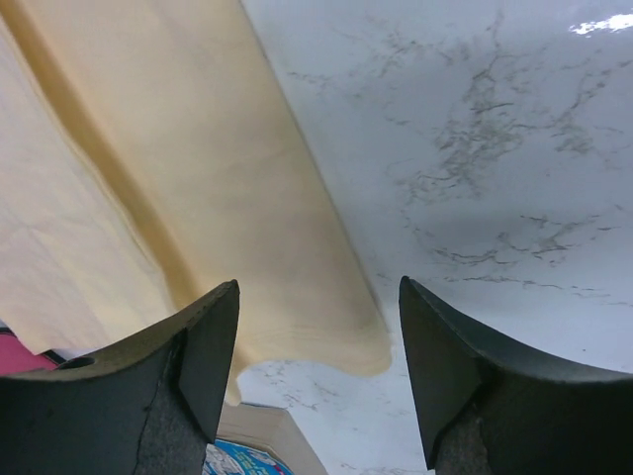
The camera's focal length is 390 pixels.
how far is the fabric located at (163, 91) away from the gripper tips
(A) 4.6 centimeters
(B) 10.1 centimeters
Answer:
B
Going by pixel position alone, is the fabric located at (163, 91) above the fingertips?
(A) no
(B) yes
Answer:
B
